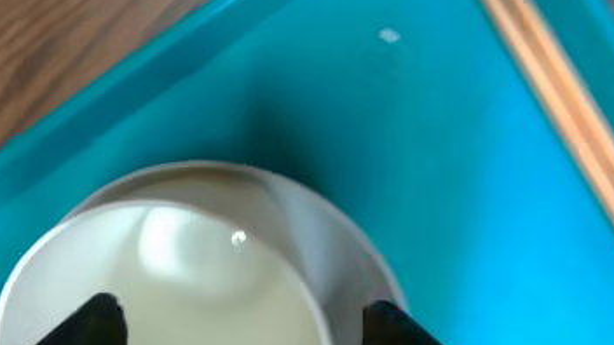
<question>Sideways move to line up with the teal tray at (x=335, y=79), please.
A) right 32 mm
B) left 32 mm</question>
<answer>A) right 32 mm</answer>
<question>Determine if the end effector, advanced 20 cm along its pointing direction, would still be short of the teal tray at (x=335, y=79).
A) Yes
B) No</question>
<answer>B) No</answer>
